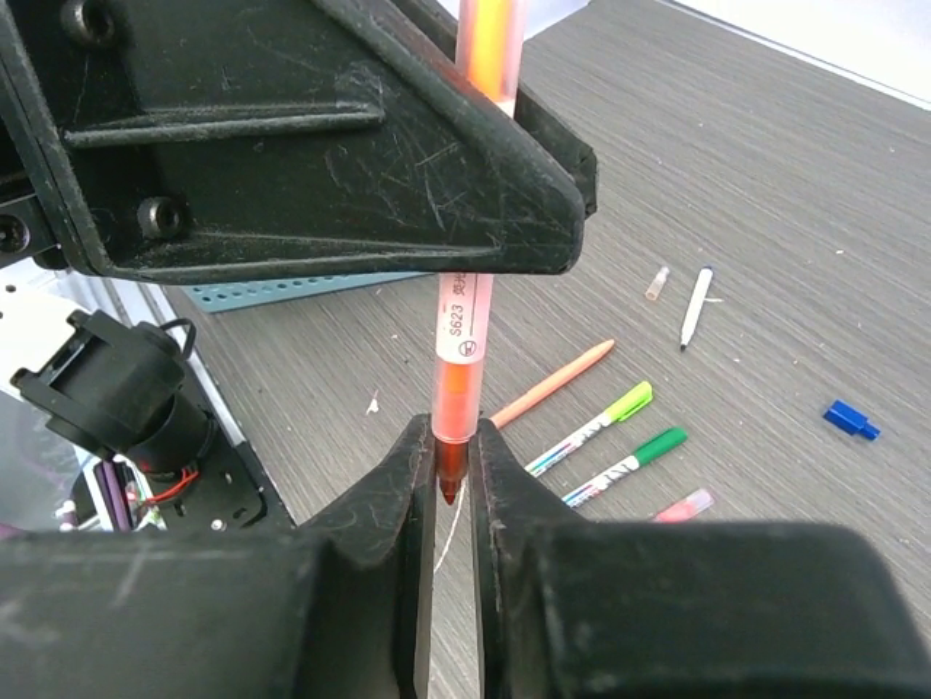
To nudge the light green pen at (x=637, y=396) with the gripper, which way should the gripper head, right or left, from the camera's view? Right
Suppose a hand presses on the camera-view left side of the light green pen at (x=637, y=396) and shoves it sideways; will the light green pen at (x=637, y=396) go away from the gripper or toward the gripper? Away from the gripper
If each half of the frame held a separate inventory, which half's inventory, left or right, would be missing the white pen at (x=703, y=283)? Left
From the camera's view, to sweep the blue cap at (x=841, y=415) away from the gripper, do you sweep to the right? Yes
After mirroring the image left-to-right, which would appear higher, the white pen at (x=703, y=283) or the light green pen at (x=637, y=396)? The white pen
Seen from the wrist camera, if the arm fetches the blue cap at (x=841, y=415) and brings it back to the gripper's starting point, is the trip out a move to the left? No
